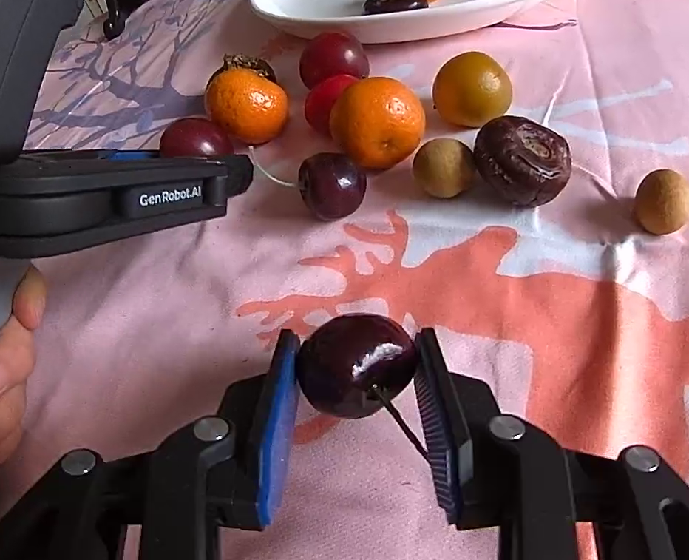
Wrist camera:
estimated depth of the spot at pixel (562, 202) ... 0.166 metres.
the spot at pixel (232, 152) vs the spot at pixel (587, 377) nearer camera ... The spot at pixel (587, 377).
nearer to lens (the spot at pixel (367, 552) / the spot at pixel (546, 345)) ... The spot at pixel (367, 552).
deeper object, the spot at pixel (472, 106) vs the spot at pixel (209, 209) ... The spot at pixel (472, 106).
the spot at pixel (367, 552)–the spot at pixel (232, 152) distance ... 0.185 metres.
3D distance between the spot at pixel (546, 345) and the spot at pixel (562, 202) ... 0.063 metres.
